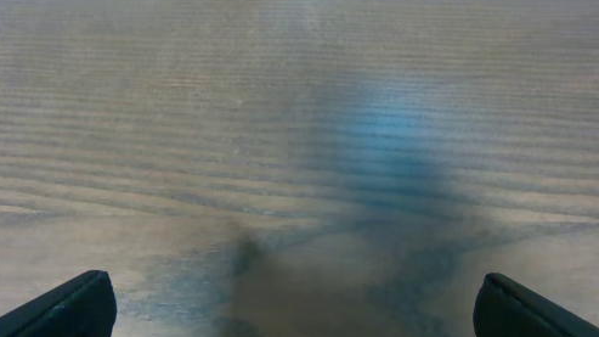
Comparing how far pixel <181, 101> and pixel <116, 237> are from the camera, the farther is pixel <181, 101>.
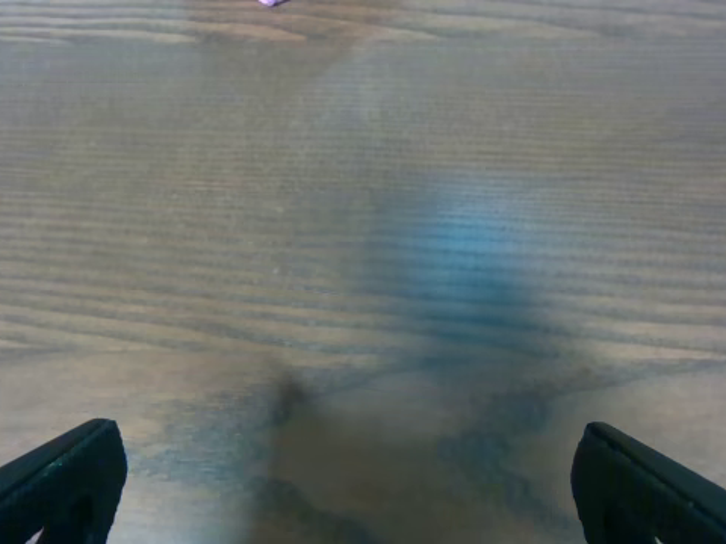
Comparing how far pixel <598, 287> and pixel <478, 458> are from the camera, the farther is pixel <598, 287>.
